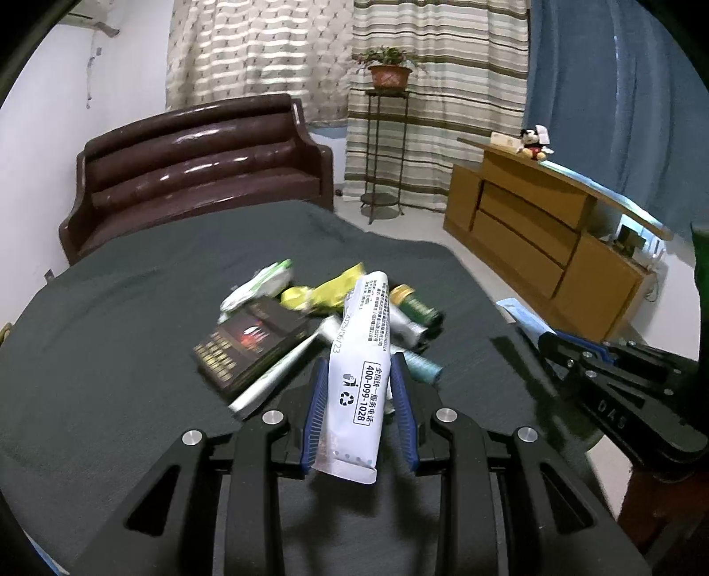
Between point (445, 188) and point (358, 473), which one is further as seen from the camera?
point (445, 188)

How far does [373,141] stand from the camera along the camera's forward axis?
70.51 inches

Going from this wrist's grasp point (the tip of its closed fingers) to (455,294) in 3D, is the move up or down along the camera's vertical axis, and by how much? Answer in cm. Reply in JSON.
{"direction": "up", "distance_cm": 3.9}

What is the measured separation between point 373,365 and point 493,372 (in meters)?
0.136

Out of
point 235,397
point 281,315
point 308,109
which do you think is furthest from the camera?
point 308,109

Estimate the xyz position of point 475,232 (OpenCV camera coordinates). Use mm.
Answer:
(687, -391, 1470)

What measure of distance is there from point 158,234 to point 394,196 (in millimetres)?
1832

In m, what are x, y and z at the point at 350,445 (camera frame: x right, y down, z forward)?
(-0.003, 0.061, 0.101)

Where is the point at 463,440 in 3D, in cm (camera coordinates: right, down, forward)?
(2.9, 3.9, 6.4)

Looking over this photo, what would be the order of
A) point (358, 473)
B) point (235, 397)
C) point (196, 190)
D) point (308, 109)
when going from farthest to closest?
point (308, 109), point (196, 190), point (235, 397), point (358, 473)

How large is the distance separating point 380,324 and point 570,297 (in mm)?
1185

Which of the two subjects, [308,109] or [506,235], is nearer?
[506,235]

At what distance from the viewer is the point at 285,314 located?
0.695 feet

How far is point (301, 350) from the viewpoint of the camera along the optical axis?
19.2cm

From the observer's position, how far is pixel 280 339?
0.627 ft

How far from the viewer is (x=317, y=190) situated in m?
1.645

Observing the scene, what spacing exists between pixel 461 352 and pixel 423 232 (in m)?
1.647

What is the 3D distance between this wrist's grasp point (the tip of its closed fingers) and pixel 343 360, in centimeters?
1.9

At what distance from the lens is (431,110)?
1.581m

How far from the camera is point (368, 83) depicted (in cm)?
157.5

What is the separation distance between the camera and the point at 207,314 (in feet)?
0.765

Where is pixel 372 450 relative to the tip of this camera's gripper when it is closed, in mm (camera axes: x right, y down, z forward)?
(6, 28, -30)

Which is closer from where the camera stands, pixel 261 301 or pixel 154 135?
pixel 261 301

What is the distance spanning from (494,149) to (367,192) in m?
1.100

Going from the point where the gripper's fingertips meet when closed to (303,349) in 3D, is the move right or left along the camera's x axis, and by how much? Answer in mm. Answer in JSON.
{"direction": "left", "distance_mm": 40}

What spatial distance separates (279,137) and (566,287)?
208.1 cm

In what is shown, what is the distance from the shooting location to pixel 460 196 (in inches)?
59.49
